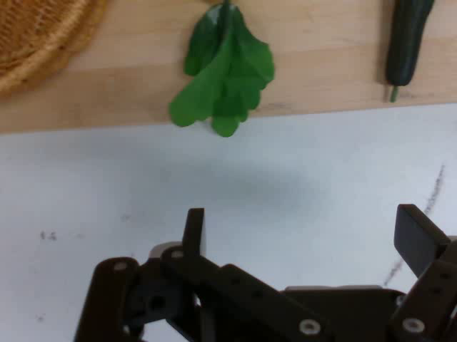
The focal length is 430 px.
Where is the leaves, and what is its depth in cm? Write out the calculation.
Position in the image: (224, 75)
Opposite edges: (211, 125), (243, 18)
Size in the image = √((243 − 211)² + (125 − 18)²) = 112 px
Actual size ≈ 8.1 cm
Depth = focal length × actual size / size in the image = 430 × 8.1 / 112 = 31.1 cm
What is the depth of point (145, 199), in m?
0.342
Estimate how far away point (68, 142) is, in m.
0.349
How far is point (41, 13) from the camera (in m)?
0.336
